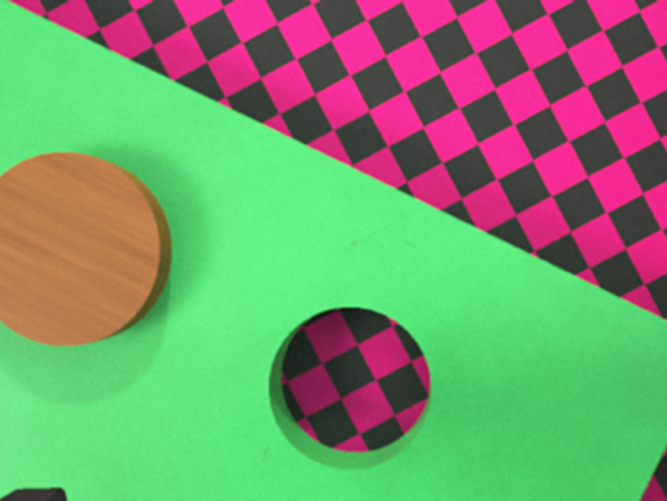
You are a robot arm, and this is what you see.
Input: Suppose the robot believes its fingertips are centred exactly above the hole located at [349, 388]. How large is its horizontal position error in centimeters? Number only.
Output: 1.7
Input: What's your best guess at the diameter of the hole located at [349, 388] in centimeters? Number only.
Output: 3.2
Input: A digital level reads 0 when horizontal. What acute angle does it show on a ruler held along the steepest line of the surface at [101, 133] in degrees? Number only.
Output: 0
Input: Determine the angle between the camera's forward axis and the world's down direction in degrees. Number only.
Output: 7
